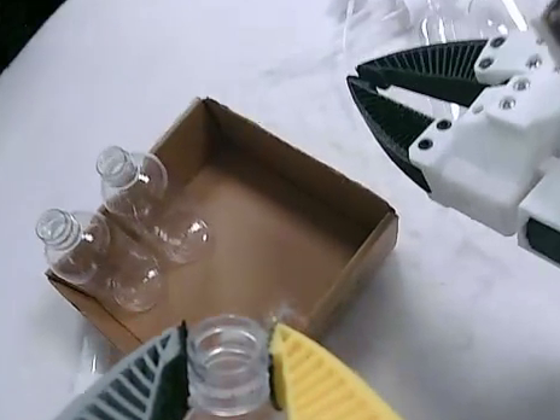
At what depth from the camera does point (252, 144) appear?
37.1 cm

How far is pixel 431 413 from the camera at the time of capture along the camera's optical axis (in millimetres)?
325

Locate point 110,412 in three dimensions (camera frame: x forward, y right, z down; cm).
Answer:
(9.3, -3.0, 3.5)

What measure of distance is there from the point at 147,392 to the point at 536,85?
0.178 m

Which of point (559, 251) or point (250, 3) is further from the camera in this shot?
point (250, 3)

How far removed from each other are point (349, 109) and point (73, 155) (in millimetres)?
208

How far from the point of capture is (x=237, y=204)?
0.379 metres

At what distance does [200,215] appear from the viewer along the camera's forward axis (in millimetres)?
379

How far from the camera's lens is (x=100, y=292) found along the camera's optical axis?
36.2cm

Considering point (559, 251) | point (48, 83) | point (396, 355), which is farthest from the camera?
point (48, 83)

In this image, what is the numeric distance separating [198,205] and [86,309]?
103 millimetres

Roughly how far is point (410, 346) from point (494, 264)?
0.072 meters

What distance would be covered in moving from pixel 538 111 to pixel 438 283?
0.552 feet

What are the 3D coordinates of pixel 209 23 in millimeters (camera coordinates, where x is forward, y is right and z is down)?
(434, -56, -146)

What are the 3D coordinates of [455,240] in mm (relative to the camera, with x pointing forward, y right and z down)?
(358, 110, 20)

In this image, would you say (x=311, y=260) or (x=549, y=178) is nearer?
(x=549, y=178)

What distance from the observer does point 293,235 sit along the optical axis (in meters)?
0.367

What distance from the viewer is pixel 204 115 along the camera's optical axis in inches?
14.55

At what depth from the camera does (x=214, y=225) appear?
375 millimetres

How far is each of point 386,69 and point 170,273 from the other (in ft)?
0.642

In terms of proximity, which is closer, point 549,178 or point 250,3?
point 549,178

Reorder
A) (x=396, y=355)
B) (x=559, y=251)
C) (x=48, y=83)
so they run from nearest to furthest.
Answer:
(x=559, y=251) < (x=396, y=355) < (x=48, y=83)

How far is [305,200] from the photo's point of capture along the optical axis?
374 mm
